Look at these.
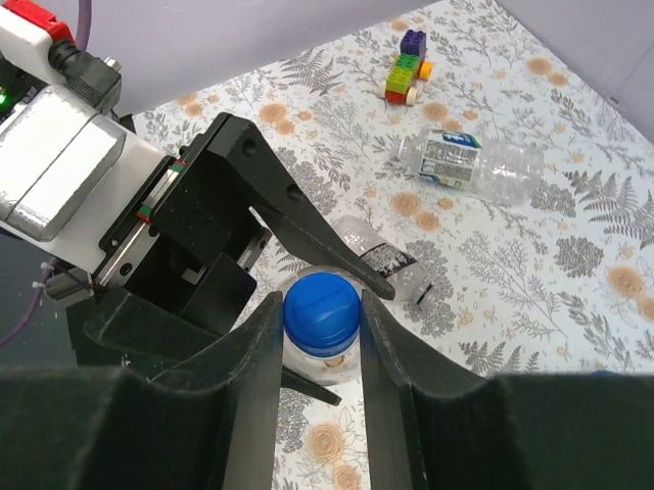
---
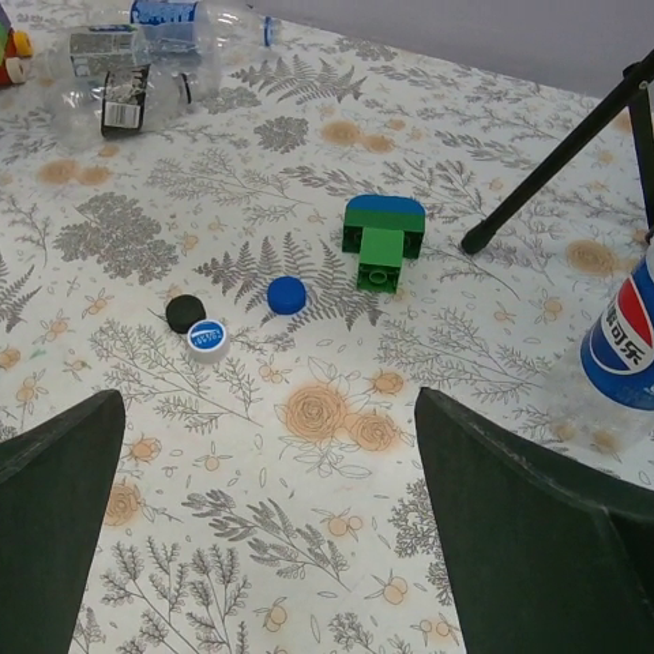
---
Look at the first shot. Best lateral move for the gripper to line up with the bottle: right.
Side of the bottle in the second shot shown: right.
